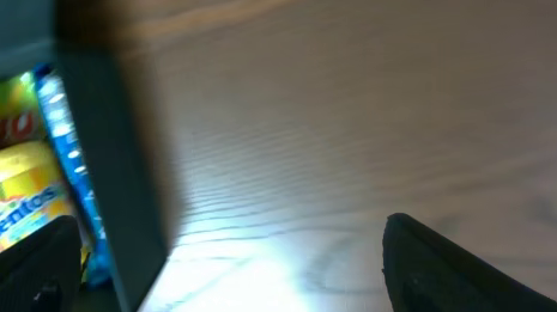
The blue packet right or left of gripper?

Left

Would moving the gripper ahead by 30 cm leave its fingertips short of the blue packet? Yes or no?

No

